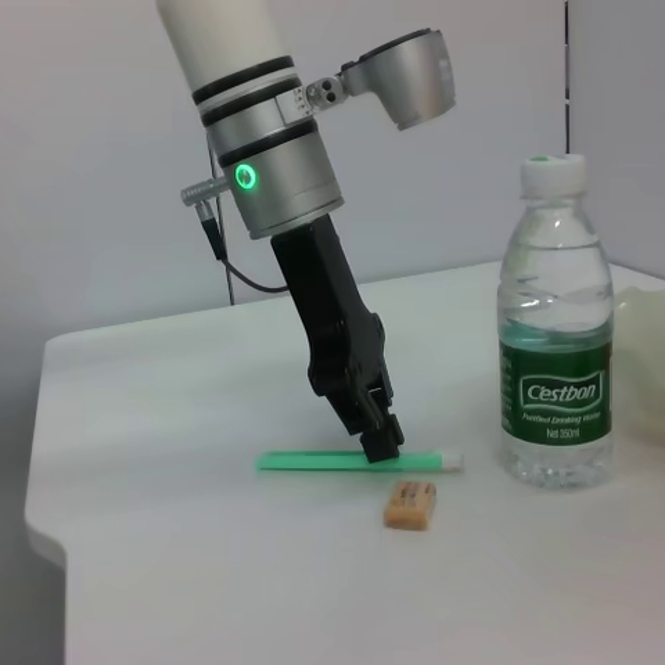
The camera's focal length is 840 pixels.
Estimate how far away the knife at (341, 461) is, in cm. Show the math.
True size: about 12.7 cm
Endpoints: (258, 461), (463, 461)
Size in pixels = 463 - 258 = 205 px
Depth = focal length * true size / size in pixels = 840 * 12.7 / 205 = 52.0 cm
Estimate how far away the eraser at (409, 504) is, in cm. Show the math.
True size: about 2.5 cm
Endpoints: (387, 502), (433, 507)
Size in pixels = sqrt((433 - 387)^2 + (507 - 502)^2) = 46 px
Depth = focal length * true size / size in pixels = 840 * 2.5 / 46 = 45.7 cm
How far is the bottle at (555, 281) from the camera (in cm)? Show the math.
True size: about 17.8 cm
Endpoints: (555, 157), (555, 488)
Size in pixels = 488 - 157 = 331 px
Depth = focal length * true size / size in pixels = 840 * 17.8 / 331 = 45.2 cm
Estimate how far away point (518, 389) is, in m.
0.46
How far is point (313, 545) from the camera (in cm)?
43.5
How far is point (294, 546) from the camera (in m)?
0.43
